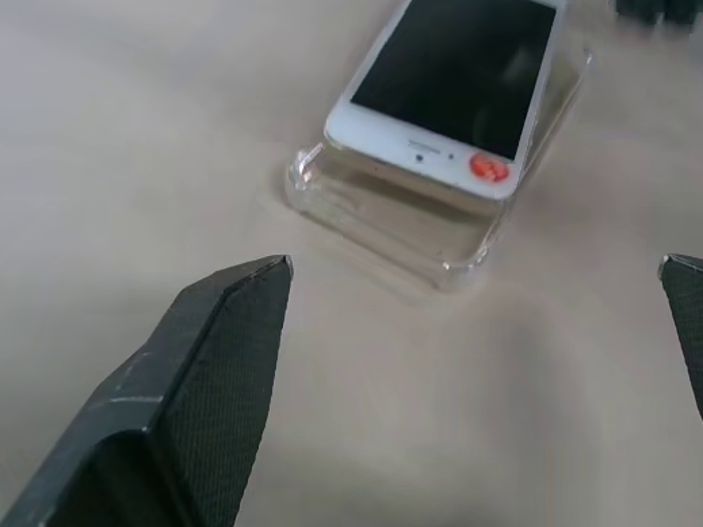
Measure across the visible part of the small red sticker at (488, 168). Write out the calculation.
True size: about 1.1 cm
Opposite edges: (470, 160), (507, 177)
Apparent size = sqrt((507 - 470)^2 + (177 - 160)^2) = 41 px
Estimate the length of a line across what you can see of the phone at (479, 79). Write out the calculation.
True size: about 5.5 cm
Opposite edges: (374, 44), (539, 100)
Apparent size = sqrt((539 - 374)^2 + (100 - 44)^2) = 174 px
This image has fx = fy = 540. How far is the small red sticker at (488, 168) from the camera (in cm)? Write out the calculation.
Depth = focal length * true size / apparent size = 540 * 1.1 / 41 = 14.5 cm
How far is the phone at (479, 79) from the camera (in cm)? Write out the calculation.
Depth = focal length * true size / apparent size = 540 * 5.5 / 174 = 17.1 cm
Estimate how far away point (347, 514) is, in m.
0.098
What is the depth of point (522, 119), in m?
0.162
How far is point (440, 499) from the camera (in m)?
0.105
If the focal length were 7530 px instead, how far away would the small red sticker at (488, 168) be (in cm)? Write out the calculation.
Depth = focal length * true size / apparent size = 7530 * 1.1 / 41 = 202.0 cm
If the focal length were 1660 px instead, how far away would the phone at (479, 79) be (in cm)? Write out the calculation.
Depth = focal length * true size / apparent size = 1660 * 5.5 / 174 = 52.5 cm
